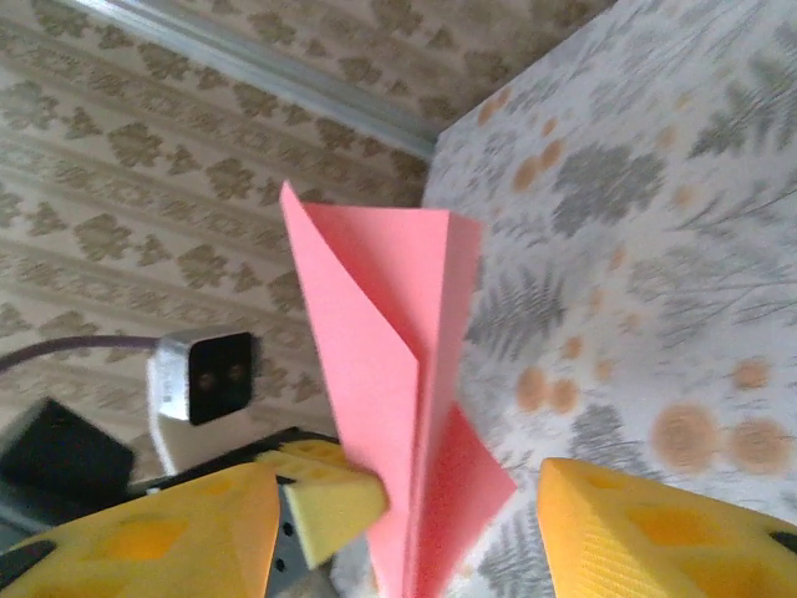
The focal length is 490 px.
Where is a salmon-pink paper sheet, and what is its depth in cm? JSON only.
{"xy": [386, 273], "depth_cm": 19.5}
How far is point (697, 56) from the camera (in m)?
0.356
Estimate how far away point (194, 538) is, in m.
0.064
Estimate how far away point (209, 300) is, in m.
0.726
